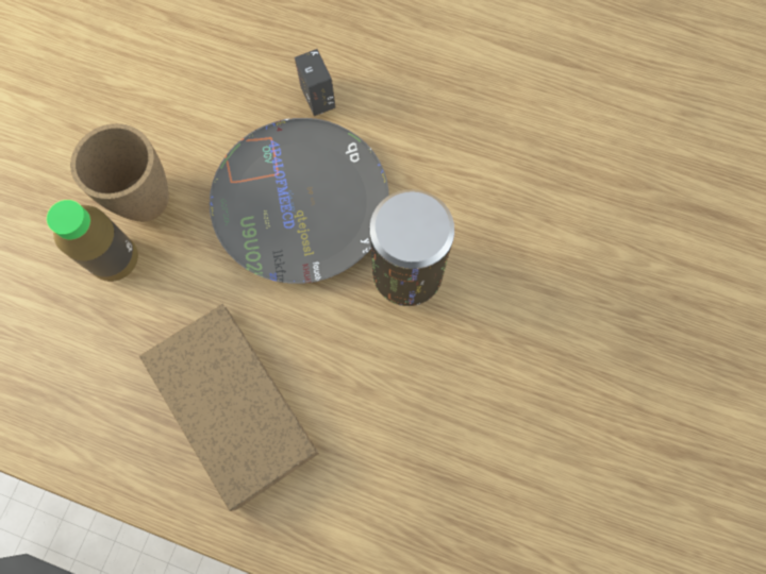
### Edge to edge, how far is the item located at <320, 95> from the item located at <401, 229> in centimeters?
Roughly 15.7 centimetres

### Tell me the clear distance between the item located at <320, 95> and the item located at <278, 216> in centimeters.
Roughly 1.0 centimetres

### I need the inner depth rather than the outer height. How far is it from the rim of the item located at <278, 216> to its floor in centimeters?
Roughly 1.1 centimetres

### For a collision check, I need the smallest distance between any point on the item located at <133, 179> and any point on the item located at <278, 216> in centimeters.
Roughly 3.9 centimetres

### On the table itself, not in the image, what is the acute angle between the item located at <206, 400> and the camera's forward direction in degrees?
Roughly 33 deg

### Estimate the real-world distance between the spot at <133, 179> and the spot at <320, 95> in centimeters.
Roughly 20.0 centimetres

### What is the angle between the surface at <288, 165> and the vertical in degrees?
Roughly 90 deg

